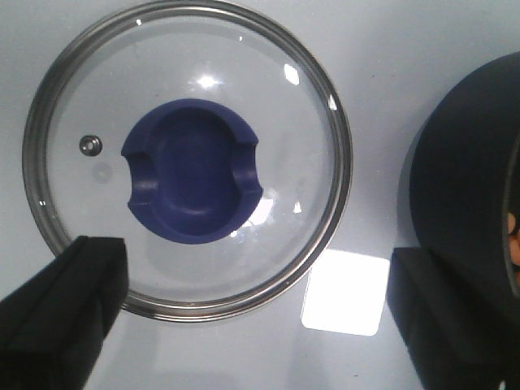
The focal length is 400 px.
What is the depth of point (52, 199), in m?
0.22
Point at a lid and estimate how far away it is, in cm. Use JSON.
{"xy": [221, 114], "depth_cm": 16.8}
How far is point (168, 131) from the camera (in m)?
0.17
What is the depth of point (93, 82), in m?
0.21
